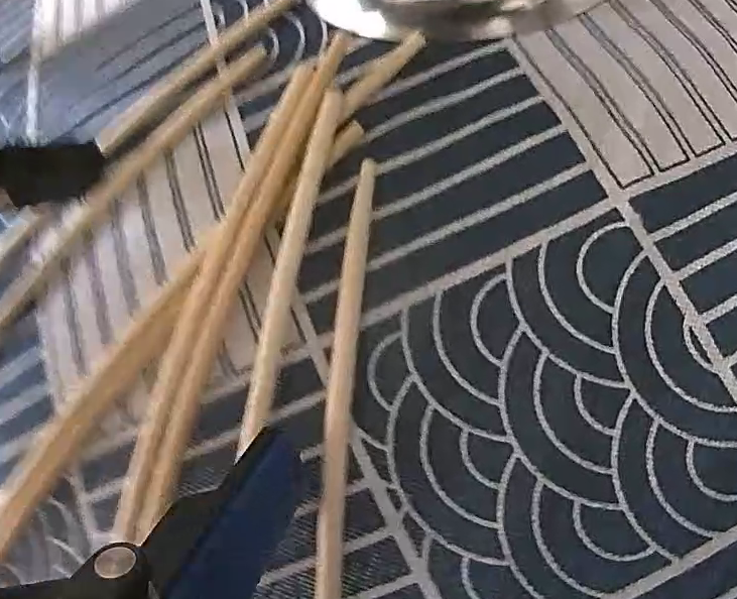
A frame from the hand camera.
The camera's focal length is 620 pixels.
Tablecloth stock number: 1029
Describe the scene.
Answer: Several thin, pale wooden sticks lie loosely piled on a cloth with stripes and overlapping wave-like arcs. Black and blue gripper parts reach in from the lower left, and another dark piece shows at the left edge. Part of a shiny metallic object is visible at the top.
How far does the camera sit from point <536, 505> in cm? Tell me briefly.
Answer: Point <536, 505> appears at a camera distance of 11.1 cm.
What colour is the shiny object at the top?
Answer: The shiny object at the top is silver.
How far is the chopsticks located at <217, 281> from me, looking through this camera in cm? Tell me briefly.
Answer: In this image, the depth of the chopsticks located at <217, 281> is roughly 14.0 cm.
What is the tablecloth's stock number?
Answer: 1029
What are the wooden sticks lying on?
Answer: A patterned cloth
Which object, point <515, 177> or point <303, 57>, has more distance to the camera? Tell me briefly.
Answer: Between point <515, 177> and point <303, 57>, the one lying at greater depth is point <303, 57>.
